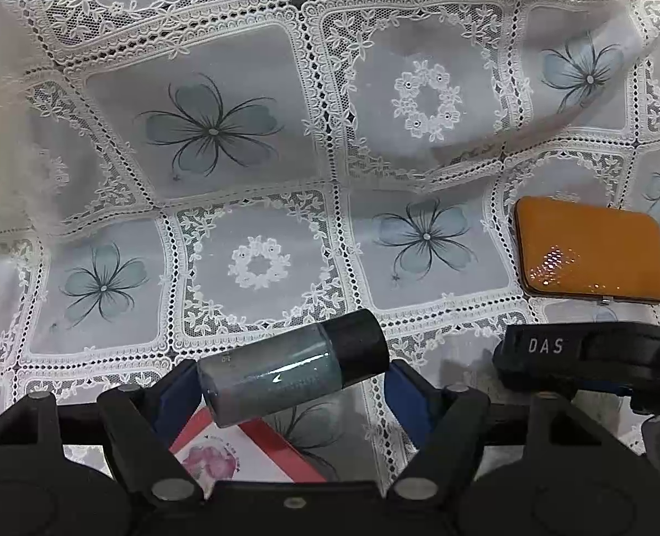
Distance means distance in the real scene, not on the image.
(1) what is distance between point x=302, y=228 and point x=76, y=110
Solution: 170 mm.
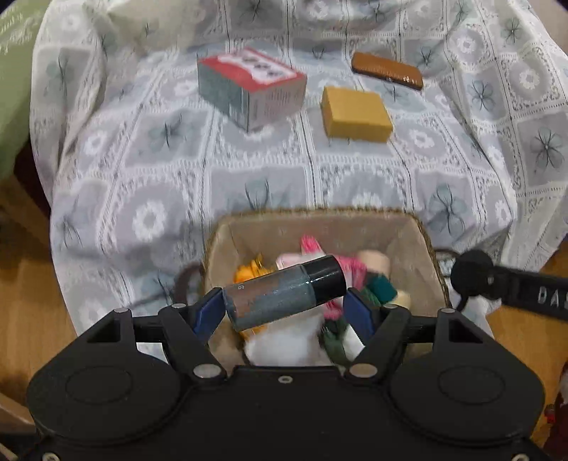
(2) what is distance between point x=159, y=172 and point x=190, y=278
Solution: 145 mm.
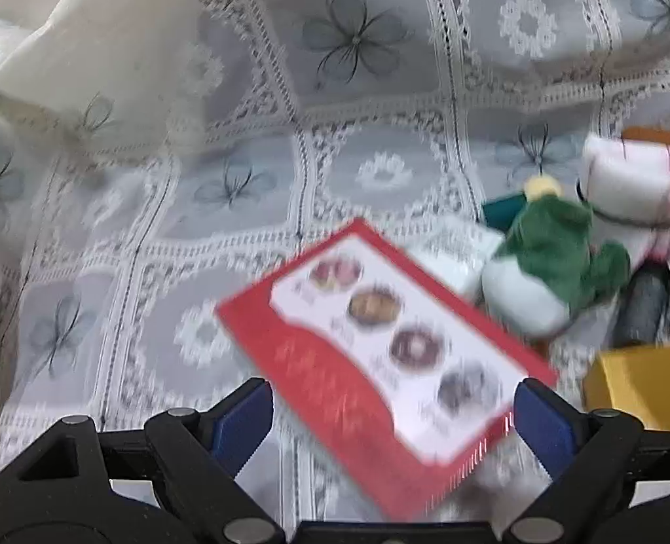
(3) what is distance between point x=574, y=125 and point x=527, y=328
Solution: 201 mm.
